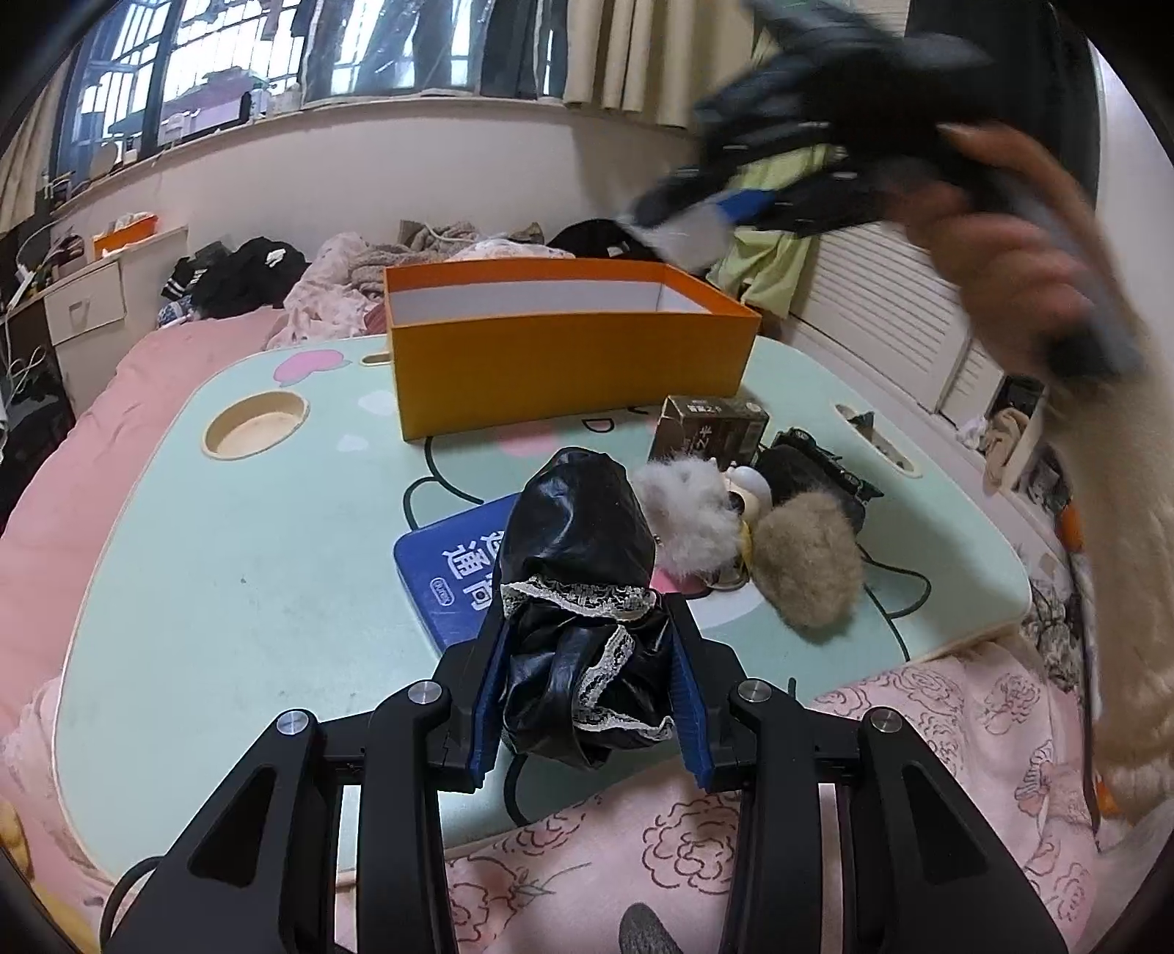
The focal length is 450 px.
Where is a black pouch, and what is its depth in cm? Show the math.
Location: (588, 641)
Endpoints: (505, 610), (658, 604)
Span in pixels = sqrt((658 - 505)**2 + (610 - 604)**2) = 153 px
Real span ~ 3.6 cm
Distance from the camera = focal length * real span / span in pixels = 450 * 3.6 / 153 = 10.6 cm
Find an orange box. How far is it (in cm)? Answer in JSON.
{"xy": [491, 343], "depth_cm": 22.9}
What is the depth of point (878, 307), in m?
0.861
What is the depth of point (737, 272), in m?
1.025
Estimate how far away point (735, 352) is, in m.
0.297
